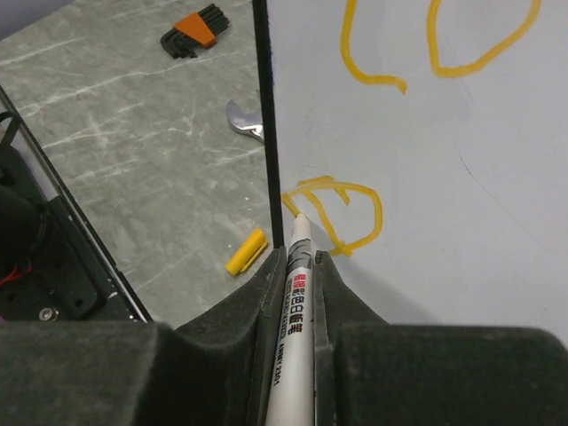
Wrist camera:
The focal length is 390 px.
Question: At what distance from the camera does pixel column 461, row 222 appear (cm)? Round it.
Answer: 18 cm

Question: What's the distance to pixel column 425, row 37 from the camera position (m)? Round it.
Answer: 0.14 m

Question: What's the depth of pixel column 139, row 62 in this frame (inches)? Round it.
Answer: 17 in

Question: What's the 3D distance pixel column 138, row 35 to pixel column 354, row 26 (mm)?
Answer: 374 mm

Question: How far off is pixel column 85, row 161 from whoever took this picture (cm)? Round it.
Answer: 38 cm

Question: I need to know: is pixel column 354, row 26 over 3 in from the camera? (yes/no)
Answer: yes

